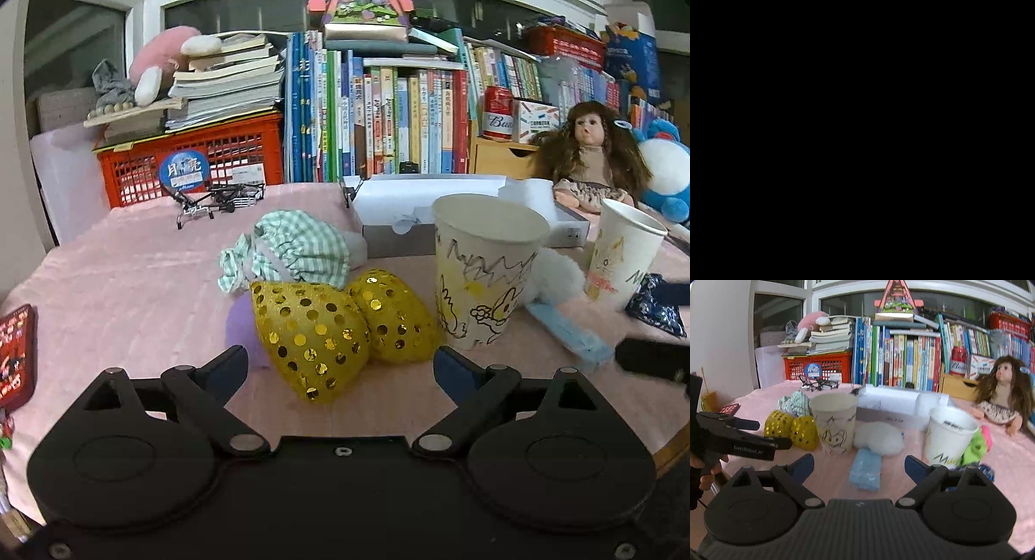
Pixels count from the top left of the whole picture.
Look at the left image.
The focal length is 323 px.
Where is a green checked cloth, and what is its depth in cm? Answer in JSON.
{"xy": [289, 250], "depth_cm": 22.5}
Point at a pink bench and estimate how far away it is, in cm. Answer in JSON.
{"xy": [129, 276], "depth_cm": 30.1}
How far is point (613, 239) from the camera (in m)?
0.20
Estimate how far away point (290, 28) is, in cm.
66.0
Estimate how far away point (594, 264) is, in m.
0.23
